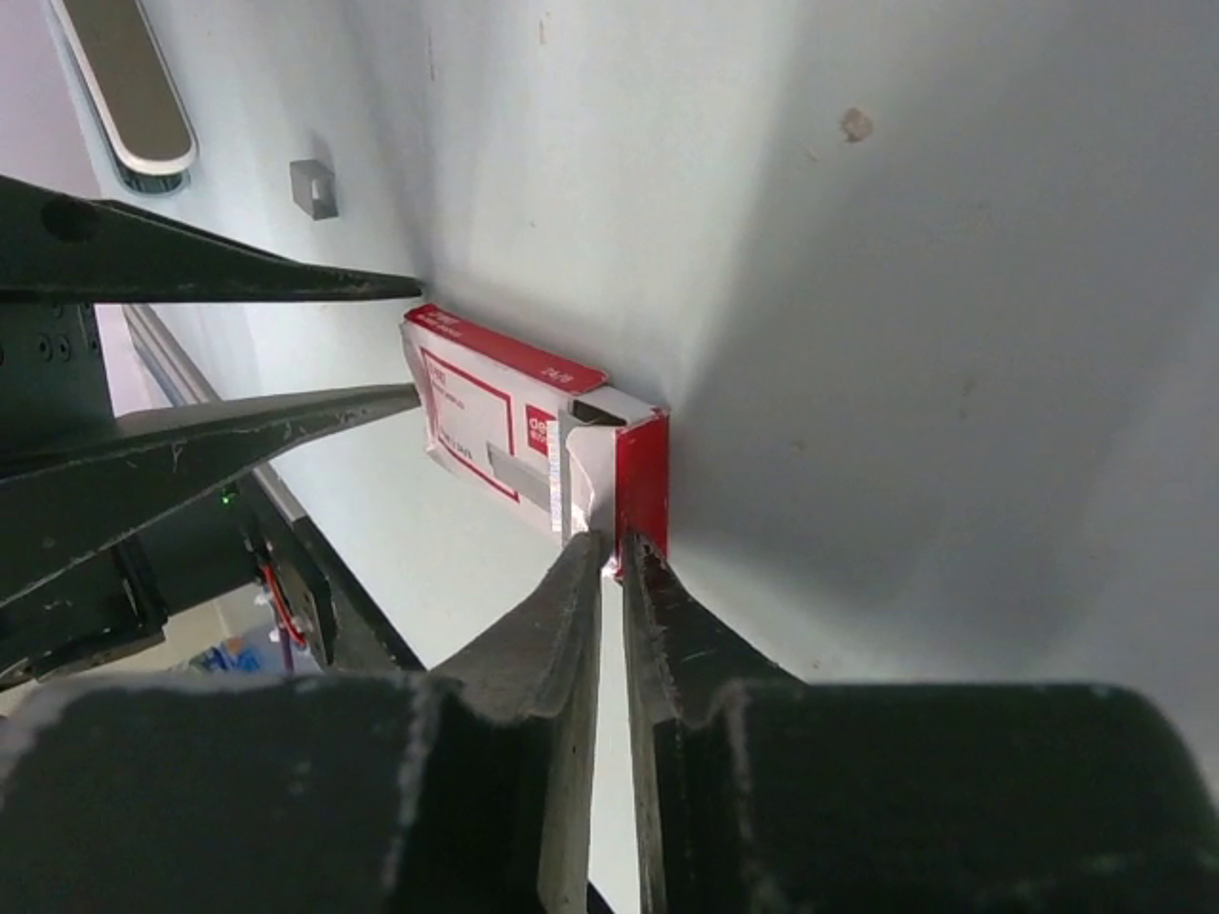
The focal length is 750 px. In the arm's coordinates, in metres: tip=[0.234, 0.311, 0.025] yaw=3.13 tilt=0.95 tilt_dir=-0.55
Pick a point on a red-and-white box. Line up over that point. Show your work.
Red-and-white box: at (530, 423)
Going straight down, the gripper lands at: (634, 536)
Offset right in the image ≈ -0.015 m
Offset up in the image ≈ 0.024 m
Image right, in the arm's axes = (cos(yaw), sin(yaw)) = (cos(3.13), sin(3.13)) = (-1.000, 0.012)
Image up, in the arm's axes = (-sin(yaw), cos(yaw)) = (-0.012, -1.000)
Move = offset right · image right + offset up · image up = -0.015 · (-1.000, 0.012) + 0.024 · (-0.012, -1.000) = (0.015, -0.024) m
Goal = tip + move = (0.234, 0.311) + (0.015, -0.024) = (0.249, 0.287) m
Distance to move = √(0.015² + (-0.024)²) = 0.028 m
Already lined up (within 0.02 m)? 0.028 ≥ 0.02, so no
